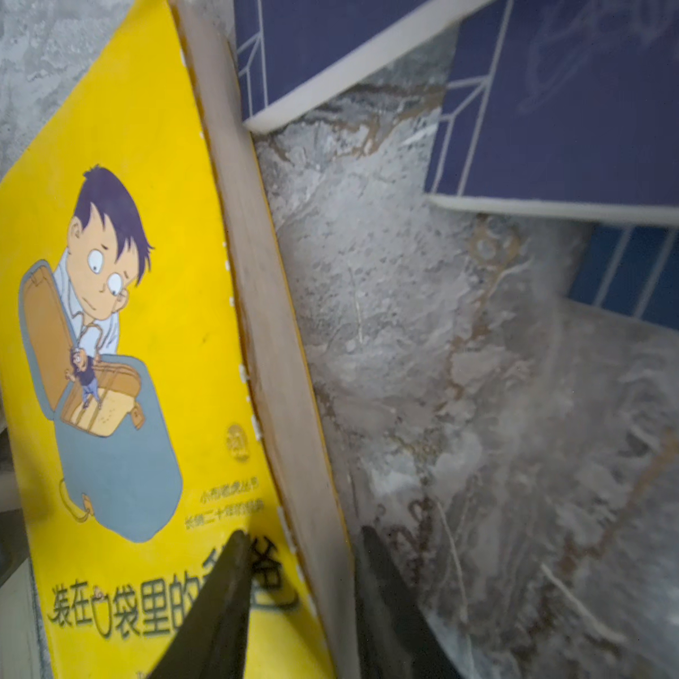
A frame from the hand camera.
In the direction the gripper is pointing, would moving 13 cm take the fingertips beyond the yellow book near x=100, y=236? Yes.
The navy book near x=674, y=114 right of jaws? Yes.
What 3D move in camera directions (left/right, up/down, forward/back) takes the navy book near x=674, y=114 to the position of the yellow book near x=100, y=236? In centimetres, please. Left 11.7 cm, down 0.1 cm and forward 6.5 cm.
